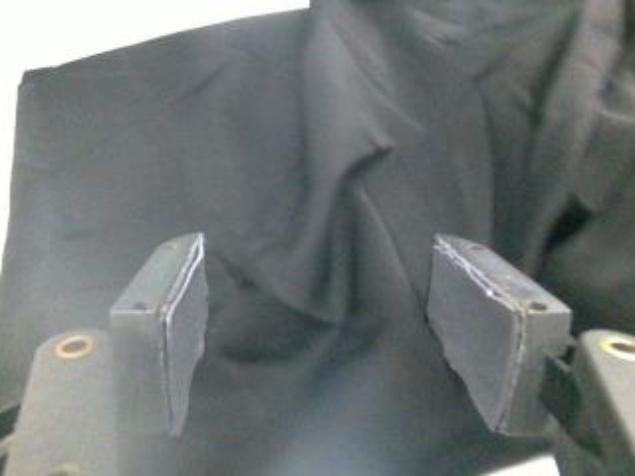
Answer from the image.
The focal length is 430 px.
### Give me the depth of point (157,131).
19 centimetres

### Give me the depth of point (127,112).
20 centimetres

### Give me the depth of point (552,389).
7 centimetres

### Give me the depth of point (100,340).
6 centimetres

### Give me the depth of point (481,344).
8 centimetres

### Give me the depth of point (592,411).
6 centimetres

